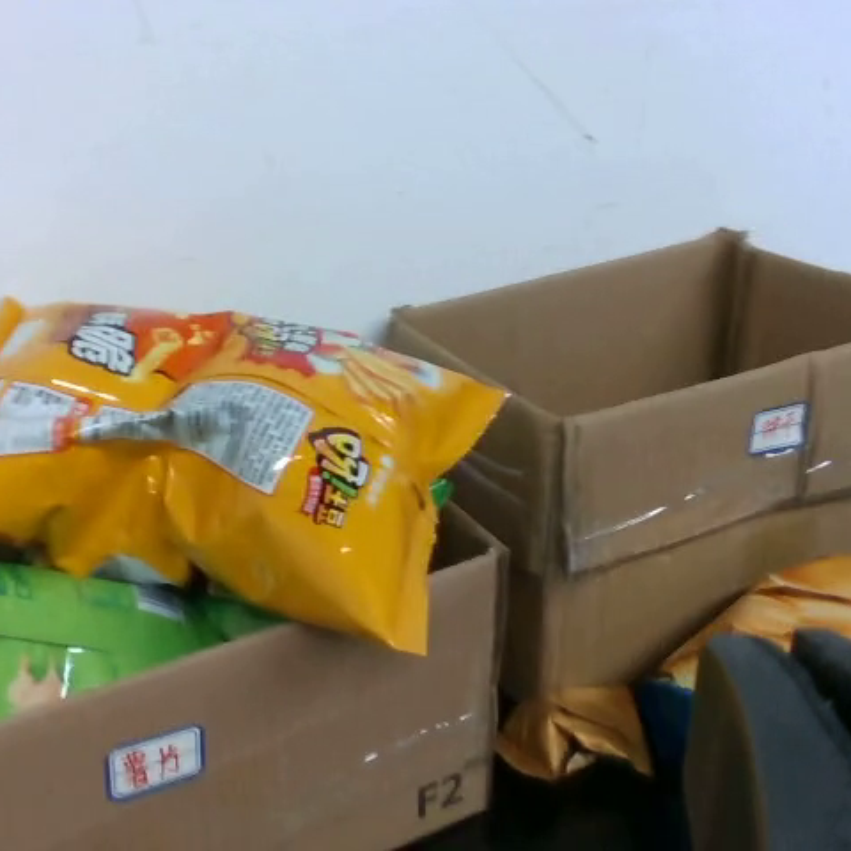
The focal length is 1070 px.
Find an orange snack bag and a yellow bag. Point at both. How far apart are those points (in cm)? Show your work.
Orange snack bag: pixel (6, 474), depth ≈ 42.9 cm
Yellow bag: pixel (265, 451), depth ≈ 42.0 cm
Offset across the image ≈ 10.4 cm
Depth offset = 42.9 − 42.0 = 0.9 cm
Distance = √(offset across the image² + depth offset²) = √(10.4² + 0.9²) = 10.4 cm
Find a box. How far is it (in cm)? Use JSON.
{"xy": [710, 426], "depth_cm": 55.2}
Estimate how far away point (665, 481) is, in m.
0.555
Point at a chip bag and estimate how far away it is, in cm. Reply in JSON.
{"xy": [0, 639], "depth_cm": 40.8}
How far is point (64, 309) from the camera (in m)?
0.535
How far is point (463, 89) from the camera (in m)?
0.630
